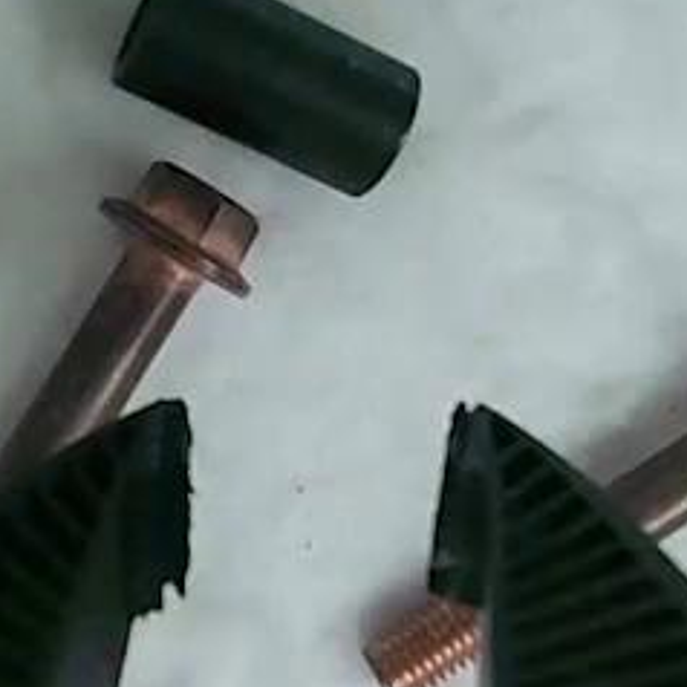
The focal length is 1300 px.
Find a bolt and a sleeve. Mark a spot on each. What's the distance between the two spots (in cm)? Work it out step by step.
Bolt: pixel (102, 356), depth ≈ 15.7 cm
Sleeve: pixel (267, 73), depth ≈ 15.1 cm
Gap across the image ≈ 3.9 cm
Depth gap = 15.7 - 15.1 = 0.6 cm
Straight-line distance = √(gap across the image² + depth gap²) = √(3.9² + 0.6²) = 3.9 cm
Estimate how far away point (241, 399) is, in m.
0.166
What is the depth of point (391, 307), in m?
0.172
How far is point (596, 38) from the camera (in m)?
0.179
